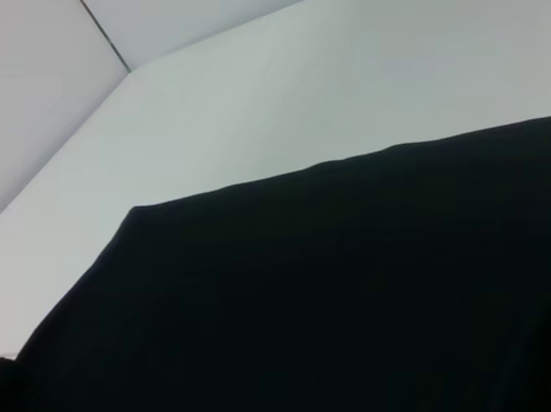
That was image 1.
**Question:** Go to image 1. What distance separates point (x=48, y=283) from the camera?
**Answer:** 0.707 m

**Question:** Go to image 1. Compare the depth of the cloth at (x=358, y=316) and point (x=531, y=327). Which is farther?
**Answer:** the cloth at (x=358, y=316)

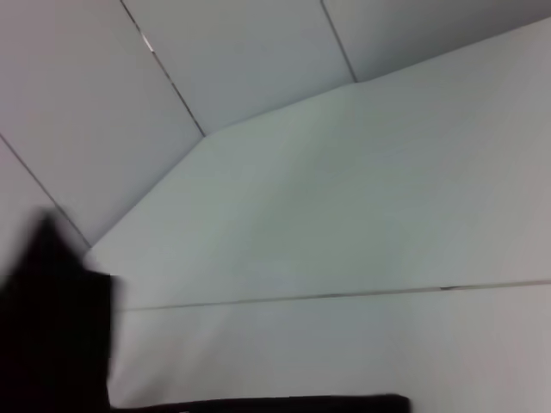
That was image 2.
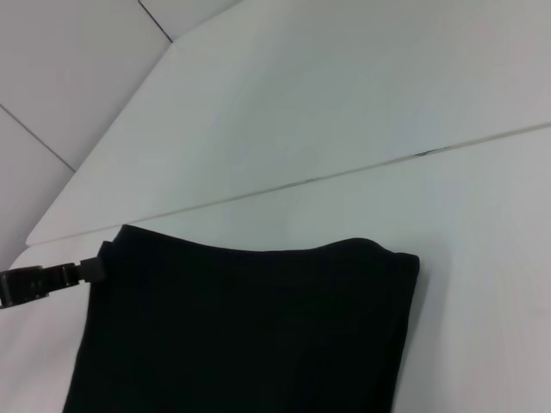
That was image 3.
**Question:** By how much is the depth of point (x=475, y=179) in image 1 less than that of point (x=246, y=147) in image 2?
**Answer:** 0.522 m

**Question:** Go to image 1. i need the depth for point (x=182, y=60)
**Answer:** 1.054 m

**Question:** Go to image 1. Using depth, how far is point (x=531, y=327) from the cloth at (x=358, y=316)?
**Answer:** 0.103 m

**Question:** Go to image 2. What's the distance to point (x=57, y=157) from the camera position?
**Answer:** 0.950 m

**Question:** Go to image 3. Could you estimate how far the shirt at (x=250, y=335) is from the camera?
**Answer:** 0.384 m

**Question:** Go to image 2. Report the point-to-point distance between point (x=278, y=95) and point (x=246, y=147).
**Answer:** 0.148 m

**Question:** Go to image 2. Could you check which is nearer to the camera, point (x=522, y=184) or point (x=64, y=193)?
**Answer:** point (x=522, y=184)

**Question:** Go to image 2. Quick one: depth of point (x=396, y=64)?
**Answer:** 0.944 m

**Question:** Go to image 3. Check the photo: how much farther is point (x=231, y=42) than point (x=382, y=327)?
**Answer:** 0.605 m

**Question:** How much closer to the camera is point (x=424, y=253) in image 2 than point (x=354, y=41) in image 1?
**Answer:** 0.318 m

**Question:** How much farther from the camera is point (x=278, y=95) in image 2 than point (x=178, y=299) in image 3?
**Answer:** 0.616 m

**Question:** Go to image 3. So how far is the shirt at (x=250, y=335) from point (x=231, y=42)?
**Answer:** 0.671 m

